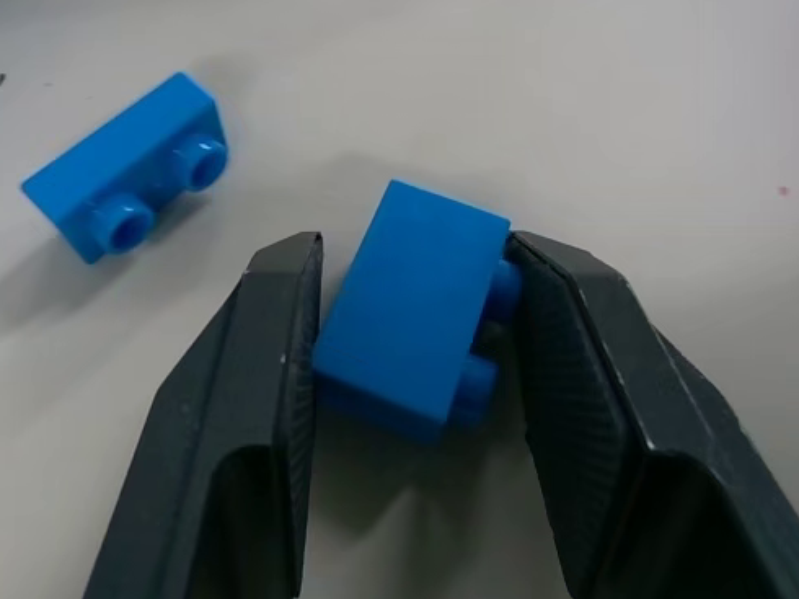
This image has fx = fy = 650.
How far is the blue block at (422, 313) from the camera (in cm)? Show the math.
Real size ≈ 3.5 cm
Edge pixels: (383, 426), (461, 203)
Size in the image = √((461 − 383)² + (426 − 203)²) = 236 px
Depth = focal length × real size / size in the image = 650 × 3.5 / 236 = 9.6 cm
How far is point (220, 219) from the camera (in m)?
0.110
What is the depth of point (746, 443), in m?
0.061
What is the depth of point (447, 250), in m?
0.093
